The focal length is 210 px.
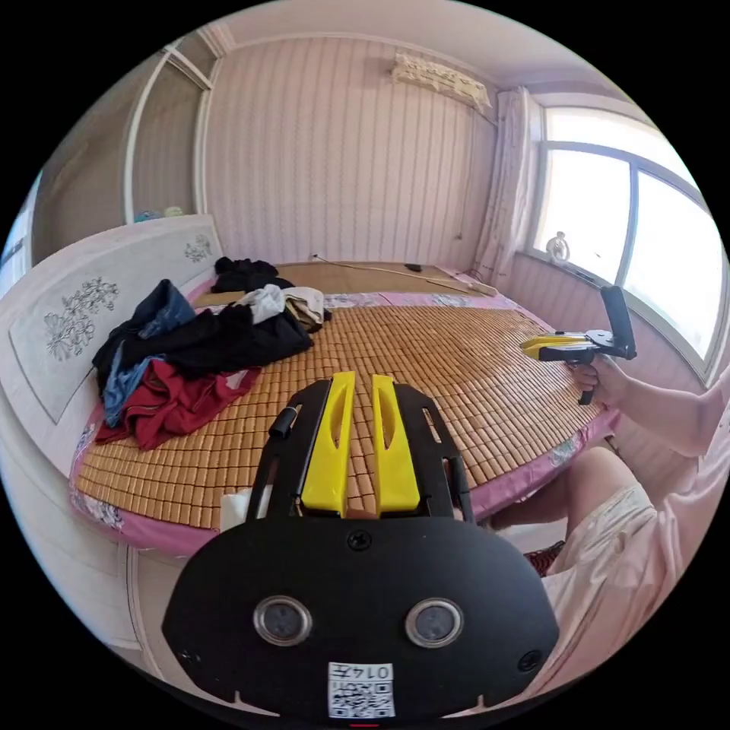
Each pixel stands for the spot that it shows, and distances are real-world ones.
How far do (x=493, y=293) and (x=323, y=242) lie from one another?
1.288m

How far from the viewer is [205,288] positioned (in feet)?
3.394

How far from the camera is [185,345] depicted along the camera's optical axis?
1.530ft

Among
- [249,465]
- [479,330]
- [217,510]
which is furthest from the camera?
[479,330]

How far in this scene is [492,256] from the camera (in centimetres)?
163.1

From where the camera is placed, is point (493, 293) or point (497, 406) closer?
point (497, 406)

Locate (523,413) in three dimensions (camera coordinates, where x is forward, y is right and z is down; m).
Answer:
(0.480, 0.418, 0.111)

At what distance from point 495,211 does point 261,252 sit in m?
2.018

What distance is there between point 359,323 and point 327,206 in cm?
110.9

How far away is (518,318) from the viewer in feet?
3.421

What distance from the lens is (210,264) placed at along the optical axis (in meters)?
1.106

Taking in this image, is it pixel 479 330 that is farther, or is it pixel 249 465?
pixel 479 330

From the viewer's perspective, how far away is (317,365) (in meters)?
0.588

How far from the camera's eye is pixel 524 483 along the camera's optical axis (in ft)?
1.144

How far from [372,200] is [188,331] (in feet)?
4.837

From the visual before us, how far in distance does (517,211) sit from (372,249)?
1.364 metres

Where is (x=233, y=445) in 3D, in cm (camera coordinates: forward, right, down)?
(37.3, -27.3, 15.1)

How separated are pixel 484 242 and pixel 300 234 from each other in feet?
5.313

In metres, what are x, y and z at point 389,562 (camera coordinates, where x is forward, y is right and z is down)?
(0.041, 0.006, 0.047)

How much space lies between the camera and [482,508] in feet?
1.058

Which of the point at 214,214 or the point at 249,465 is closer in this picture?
the point at 249,465

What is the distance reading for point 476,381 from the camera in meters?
0.576

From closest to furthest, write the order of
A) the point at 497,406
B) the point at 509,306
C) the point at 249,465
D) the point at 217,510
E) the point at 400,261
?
the point at 217,510
the point at 249,465
the point at 497,406
the point at 509,306
the point at 400,261
